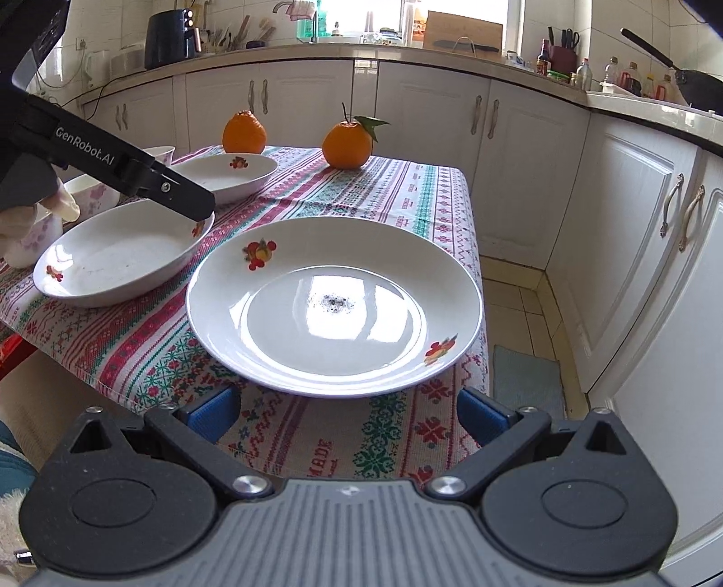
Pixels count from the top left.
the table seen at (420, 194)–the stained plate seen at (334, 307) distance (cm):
29.3
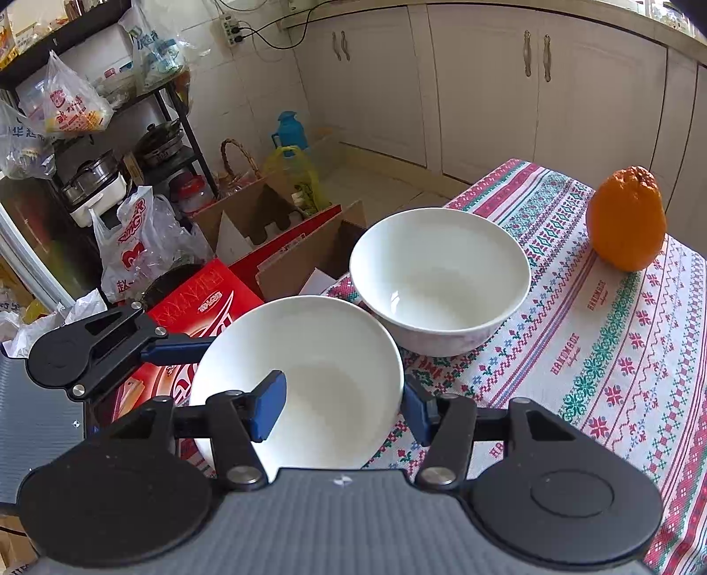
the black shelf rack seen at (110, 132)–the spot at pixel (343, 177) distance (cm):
113.4
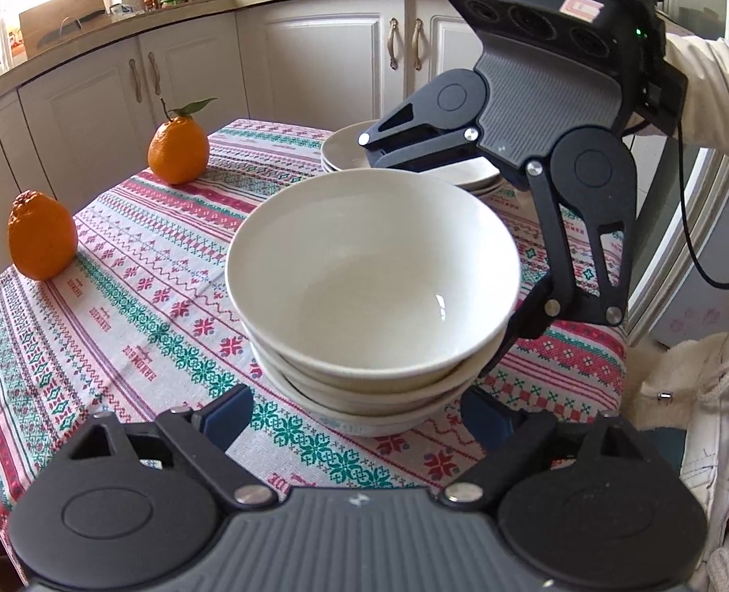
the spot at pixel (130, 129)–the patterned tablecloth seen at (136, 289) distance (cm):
89.2
